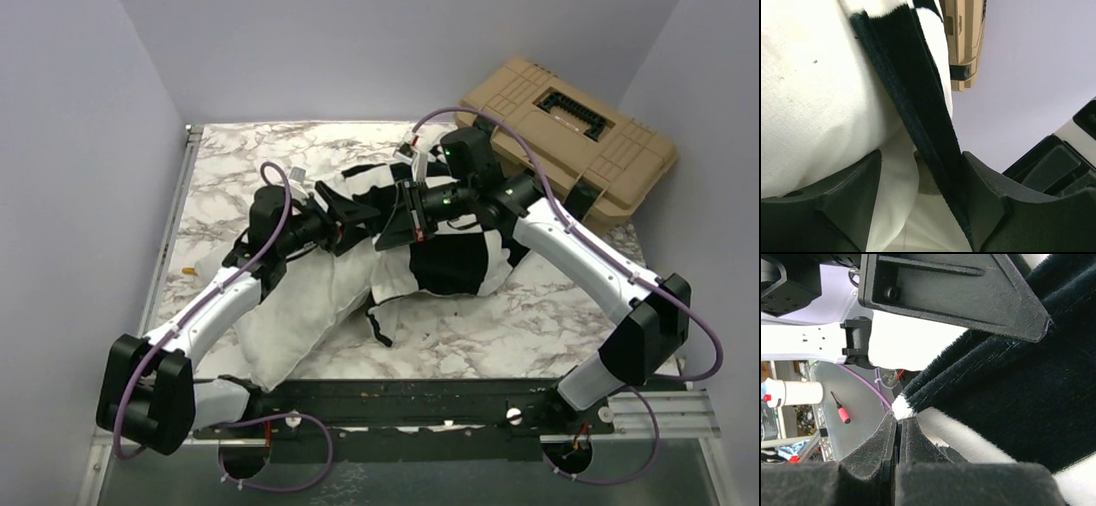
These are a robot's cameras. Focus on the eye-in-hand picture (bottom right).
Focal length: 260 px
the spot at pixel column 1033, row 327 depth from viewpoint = 0.107 meters
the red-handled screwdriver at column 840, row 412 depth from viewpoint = 0.749 meters
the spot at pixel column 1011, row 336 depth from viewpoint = 0.112 meters
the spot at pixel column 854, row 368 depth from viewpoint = 0.724 meters
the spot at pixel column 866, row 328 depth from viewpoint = 0.466 meters
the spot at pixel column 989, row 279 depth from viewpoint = 0.112 meters
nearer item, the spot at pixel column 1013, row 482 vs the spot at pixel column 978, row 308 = the spot at pixel column 1013, row 482
